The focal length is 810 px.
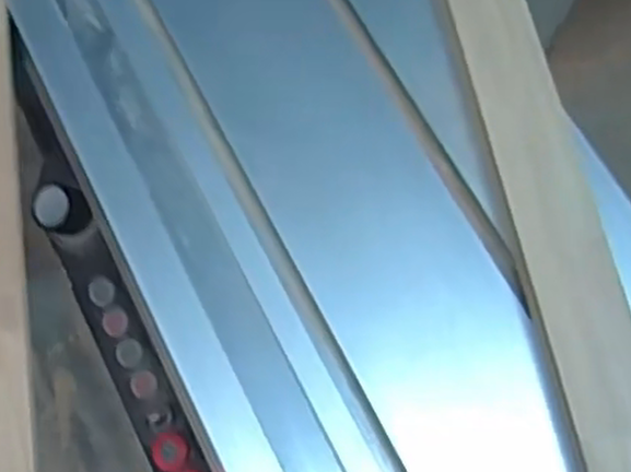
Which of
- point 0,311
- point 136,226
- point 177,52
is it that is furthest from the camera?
point 177,52

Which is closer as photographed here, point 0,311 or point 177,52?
point 0,311

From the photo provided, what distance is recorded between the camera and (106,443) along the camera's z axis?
1.366 m

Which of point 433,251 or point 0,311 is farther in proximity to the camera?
point 433,251

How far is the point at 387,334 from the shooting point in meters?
0.663

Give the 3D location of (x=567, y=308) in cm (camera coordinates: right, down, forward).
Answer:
(18.4, 5.4, 63.1)

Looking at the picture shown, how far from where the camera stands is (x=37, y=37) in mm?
685

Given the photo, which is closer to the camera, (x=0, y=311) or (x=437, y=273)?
(x=0, y=311)

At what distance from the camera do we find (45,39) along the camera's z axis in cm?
68.5

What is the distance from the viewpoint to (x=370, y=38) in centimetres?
73.3

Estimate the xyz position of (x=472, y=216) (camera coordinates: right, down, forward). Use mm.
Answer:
(122, -15, 664)

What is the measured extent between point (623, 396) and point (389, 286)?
7.24 inches

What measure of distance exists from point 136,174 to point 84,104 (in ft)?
0.253

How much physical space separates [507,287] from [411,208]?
9.7cm

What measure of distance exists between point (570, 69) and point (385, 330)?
55.40 inches

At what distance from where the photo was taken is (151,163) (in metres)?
0.660

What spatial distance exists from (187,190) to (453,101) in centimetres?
23.5

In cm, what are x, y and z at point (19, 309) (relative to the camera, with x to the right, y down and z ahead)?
(-22.0, 5.5, 57.8)

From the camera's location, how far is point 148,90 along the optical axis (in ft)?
2.245

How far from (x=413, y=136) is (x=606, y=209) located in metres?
0.160

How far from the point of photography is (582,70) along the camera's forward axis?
1.885m

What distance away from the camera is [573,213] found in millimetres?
665

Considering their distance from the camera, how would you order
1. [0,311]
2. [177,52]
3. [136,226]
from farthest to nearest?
[177,52], [136,226], [0,311]
